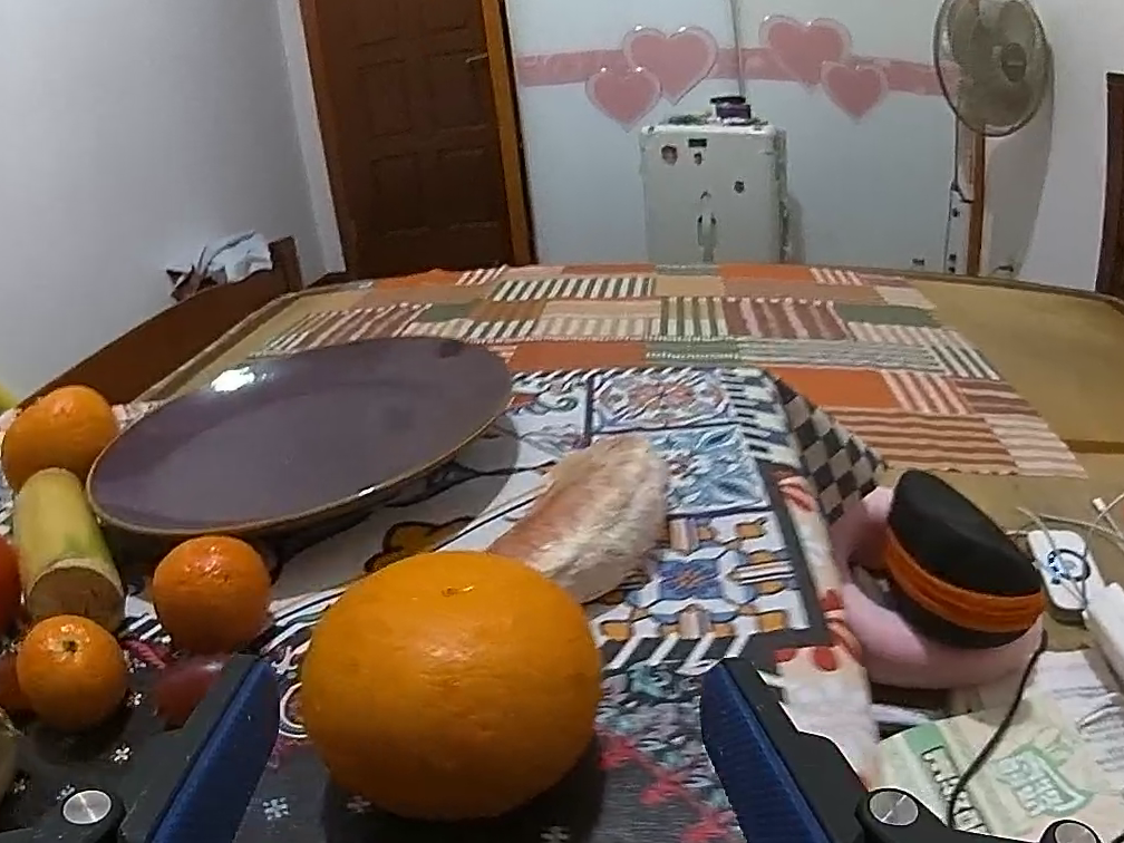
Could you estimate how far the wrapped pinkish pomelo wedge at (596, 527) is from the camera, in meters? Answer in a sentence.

From the lens, the wrapped pinkish pomelo wedge at (596, 527) is about 0.197 m away.

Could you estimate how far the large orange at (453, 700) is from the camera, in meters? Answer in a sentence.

From the lens, the large orange at (453, 700) is about 0.118 m away.

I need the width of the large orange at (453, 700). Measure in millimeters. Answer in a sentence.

A grasp on the large orange at (453, 700) requires a jaw opening of about 60 mm.

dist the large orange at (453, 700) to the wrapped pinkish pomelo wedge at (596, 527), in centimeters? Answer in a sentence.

The straight-line distance between the large orange at (453, 700) and the wrapped pinkish pomelo wedge at (596, 527) is 9.2 cm.

